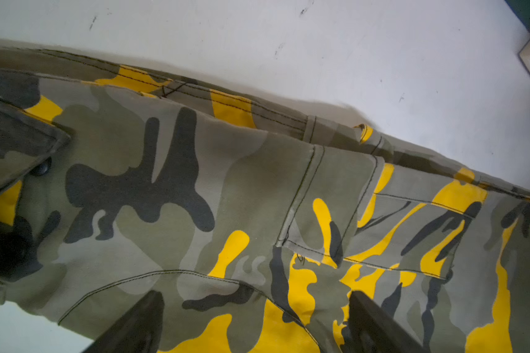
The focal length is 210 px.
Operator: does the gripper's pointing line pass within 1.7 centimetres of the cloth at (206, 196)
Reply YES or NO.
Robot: NO
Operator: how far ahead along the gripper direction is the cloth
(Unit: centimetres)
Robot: Approximately 8.2 centimetres.
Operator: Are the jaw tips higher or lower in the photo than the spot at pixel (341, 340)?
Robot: Higher.
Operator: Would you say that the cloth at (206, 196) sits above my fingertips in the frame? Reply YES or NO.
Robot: YES.
